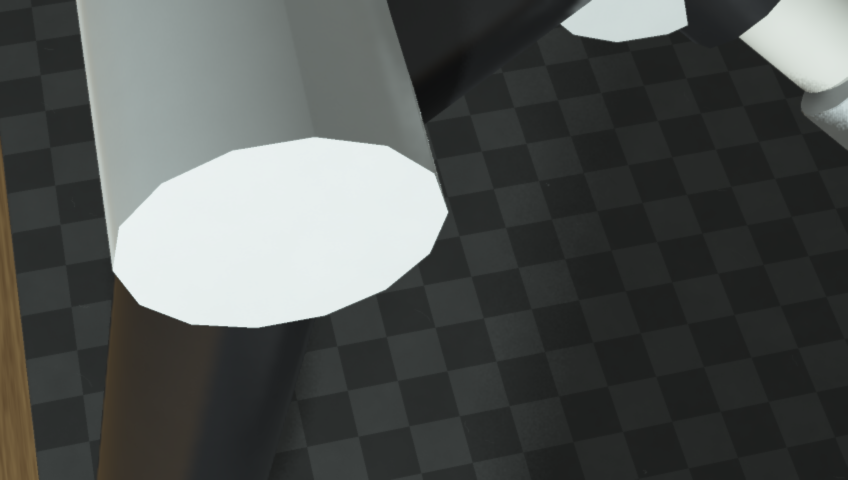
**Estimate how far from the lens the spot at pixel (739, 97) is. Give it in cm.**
around 109.6 centimetres

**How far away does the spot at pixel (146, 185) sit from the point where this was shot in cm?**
around 37.5 centimetres

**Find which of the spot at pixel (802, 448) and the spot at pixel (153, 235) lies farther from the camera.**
the spot at pixel (802, 448)

